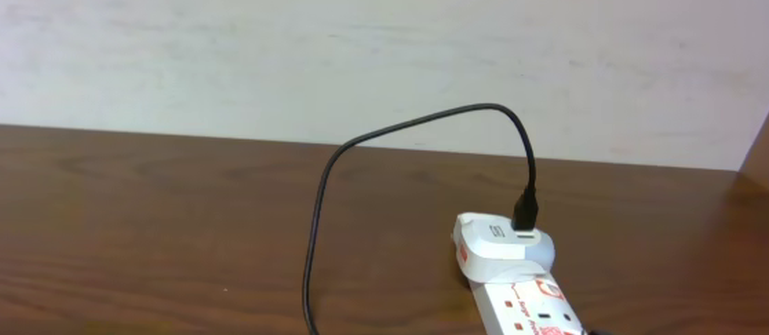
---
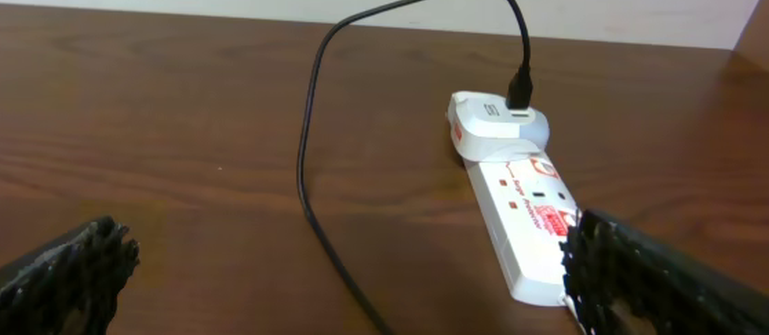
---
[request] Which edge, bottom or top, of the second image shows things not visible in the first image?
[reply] bottom
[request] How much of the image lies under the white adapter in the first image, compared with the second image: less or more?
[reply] less
